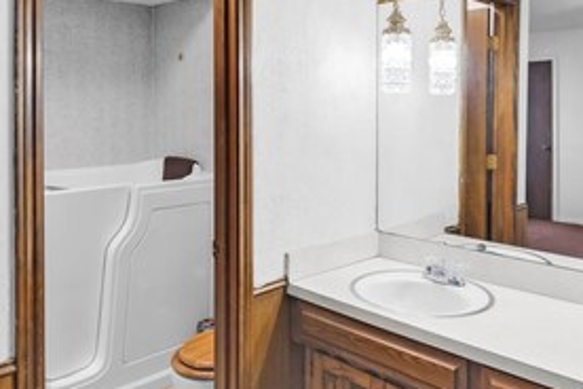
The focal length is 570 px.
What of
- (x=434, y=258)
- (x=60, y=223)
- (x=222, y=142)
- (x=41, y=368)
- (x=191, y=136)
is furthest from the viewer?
(x=191, y=136)

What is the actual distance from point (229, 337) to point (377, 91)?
1107 mm

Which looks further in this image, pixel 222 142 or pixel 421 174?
pixel 421 174

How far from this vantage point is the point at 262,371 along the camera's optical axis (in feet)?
6.66

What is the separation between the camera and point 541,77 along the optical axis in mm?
1975

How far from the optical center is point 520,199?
2.09m

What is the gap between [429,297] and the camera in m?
2.15

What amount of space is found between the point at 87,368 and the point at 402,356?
5.47ft

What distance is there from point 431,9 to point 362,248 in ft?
3.26

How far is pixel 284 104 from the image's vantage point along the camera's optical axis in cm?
196

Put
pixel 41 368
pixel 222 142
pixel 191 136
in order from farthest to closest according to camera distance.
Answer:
pixel 191 136
pixel 222 142
pixel 41 368

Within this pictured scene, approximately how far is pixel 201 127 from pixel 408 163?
1.60 meters

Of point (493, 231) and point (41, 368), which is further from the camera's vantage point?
point (493, 231)

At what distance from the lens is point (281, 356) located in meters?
2.10

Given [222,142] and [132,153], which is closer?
[222,142]

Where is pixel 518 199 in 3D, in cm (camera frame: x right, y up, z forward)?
(81, -1, 209)

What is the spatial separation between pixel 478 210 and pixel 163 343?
1725 millimetres

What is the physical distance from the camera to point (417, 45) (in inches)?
89.0

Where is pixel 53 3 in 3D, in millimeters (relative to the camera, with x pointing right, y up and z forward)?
(-1492, 1202, 3411)

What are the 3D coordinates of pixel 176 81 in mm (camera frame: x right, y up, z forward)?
(-768, 762, 3708)

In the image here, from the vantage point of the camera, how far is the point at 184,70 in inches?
143

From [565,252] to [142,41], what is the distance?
2.96m

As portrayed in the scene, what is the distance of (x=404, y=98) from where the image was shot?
231cm
